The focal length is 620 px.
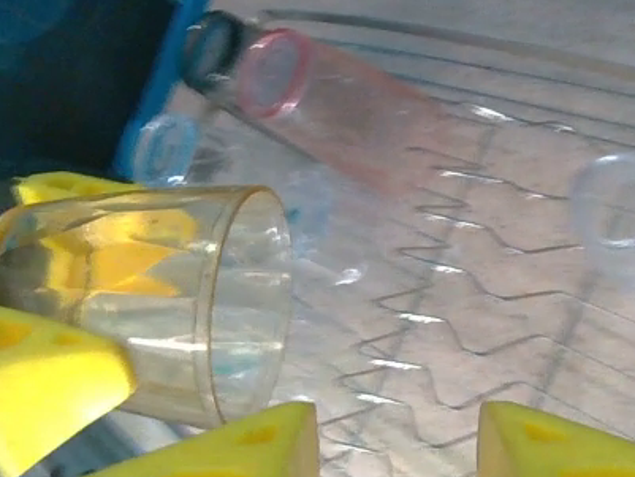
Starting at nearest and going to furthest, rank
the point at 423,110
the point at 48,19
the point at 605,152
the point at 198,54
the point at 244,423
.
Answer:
the point at 244,423, the point at 605,152, the point at 198,54, the point at 423,110, the point at 48,19

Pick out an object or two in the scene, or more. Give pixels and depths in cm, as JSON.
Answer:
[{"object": "pink-red cup", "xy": [341, 102], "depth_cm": 40.2}, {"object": "pale blue cup", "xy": [168, 149], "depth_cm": 44.4}, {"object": "smoky grey cup", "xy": [214, 49], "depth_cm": 43.3}]

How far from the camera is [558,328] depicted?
0.39 meters

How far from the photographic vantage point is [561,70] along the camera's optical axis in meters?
0.43

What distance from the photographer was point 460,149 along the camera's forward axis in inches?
18.69

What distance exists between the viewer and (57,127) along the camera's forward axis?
774mm

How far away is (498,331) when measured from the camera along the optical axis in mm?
418

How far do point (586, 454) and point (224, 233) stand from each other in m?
0.12

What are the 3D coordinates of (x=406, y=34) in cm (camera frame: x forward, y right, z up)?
(54.3, 8.0, 18.4)

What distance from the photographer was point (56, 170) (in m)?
0.24

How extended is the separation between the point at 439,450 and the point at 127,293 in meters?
0.32

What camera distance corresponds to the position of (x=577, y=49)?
42.8 cm

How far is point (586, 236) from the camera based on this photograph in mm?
292

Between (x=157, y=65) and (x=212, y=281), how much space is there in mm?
730

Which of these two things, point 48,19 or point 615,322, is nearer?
point 615,322

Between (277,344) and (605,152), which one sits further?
(605,152)

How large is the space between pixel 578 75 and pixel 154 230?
35.8 cm

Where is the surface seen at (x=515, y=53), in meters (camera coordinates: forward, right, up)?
(0.461, 0.154, 0.144)
